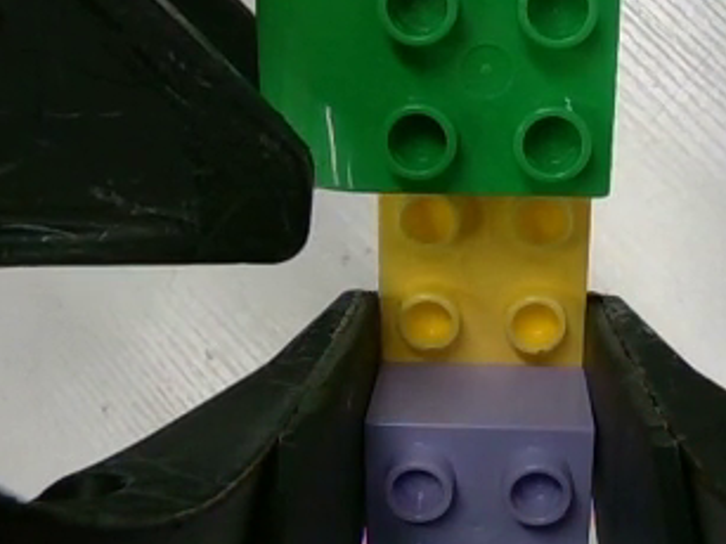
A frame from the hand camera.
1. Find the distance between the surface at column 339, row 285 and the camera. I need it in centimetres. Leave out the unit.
28.9
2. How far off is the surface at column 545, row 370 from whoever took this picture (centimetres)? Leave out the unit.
13.7
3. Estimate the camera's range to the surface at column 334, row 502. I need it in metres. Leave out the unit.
0.109
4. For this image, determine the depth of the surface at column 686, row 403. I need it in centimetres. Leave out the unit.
9.5
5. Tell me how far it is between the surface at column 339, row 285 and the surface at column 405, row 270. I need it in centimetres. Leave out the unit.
15.3
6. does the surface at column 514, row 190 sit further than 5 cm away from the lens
Yes.
